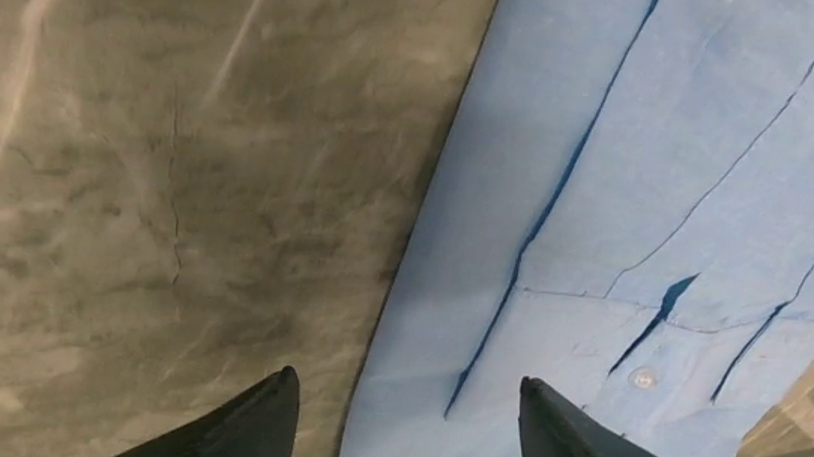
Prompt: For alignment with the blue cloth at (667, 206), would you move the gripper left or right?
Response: Right.

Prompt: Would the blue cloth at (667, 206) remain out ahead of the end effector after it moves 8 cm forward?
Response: No.

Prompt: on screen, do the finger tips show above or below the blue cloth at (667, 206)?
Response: Below.

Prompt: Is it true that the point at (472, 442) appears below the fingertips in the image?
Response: Yes.

